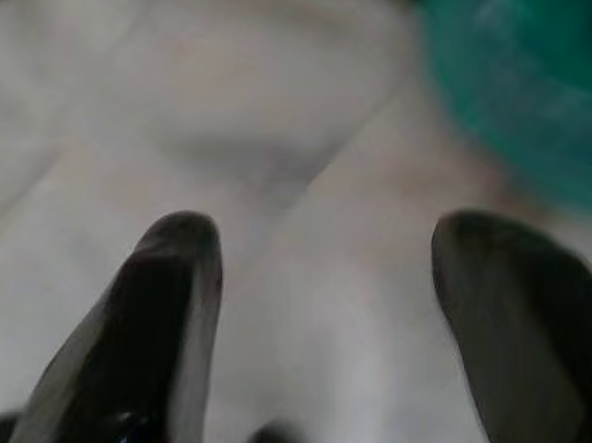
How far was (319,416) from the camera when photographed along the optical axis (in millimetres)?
603

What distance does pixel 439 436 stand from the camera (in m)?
0.590

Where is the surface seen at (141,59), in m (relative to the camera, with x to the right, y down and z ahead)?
(-0.210, -0.218, 0.757)

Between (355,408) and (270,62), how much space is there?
0.445 metres

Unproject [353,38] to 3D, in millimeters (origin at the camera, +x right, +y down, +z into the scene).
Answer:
(75, -242, 759)

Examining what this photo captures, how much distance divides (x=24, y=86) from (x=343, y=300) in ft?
1.693

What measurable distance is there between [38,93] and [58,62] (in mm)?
51

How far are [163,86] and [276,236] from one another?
264 mm

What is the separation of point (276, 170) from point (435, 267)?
59.4cm

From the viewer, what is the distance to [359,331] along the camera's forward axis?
0.623 metres

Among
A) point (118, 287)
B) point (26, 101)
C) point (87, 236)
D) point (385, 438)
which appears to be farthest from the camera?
point (26, 101)

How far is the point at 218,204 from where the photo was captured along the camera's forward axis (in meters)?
0.680

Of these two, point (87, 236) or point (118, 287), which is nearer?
point (118, 287)

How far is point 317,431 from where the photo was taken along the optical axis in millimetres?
600

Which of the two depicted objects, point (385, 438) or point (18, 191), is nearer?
point (385, 438)

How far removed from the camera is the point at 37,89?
750mm

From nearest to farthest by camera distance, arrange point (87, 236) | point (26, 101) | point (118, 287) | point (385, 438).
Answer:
1. point (118, 287)
2. point (385, 438)
3. point (87, 236)
4. point (26, 101)

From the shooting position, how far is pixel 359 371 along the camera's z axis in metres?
0.611

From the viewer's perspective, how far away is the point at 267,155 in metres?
0.702

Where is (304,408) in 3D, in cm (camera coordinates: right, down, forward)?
(0.8, 20.1, 60.7)

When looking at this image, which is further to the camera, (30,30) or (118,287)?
(30,30)

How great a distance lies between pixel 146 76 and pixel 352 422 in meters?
0.504

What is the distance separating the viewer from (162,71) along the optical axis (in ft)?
2.469
